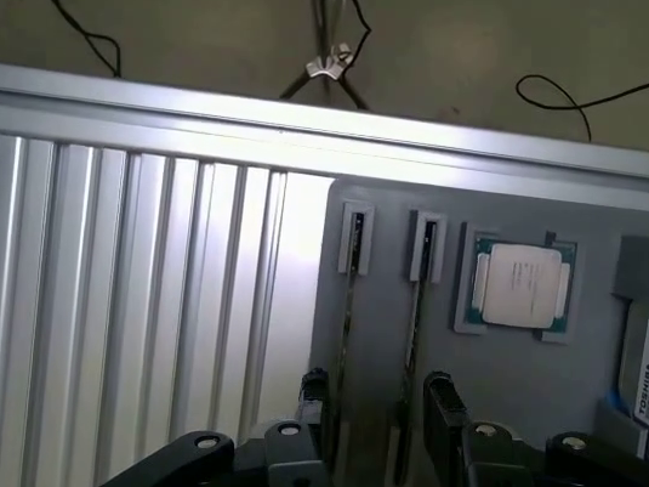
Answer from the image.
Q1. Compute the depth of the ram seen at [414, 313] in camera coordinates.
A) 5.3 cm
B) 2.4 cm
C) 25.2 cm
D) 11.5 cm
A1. C)

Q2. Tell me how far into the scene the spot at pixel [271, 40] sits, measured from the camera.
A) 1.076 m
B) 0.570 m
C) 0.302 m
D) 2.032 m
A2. A)

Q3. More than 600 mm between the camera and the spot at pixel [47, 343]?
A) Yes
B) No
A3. B)

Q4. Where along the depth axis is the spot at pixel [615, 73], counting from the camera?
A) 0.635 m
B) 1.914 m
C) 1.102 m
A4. C)

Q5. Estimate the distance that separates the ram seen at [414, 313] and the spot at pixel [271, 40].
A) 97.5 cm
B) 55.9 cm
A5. A)

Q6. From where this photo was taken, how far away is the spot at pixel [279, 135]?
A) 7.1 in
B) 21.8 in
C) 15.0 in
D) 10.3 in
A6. D)

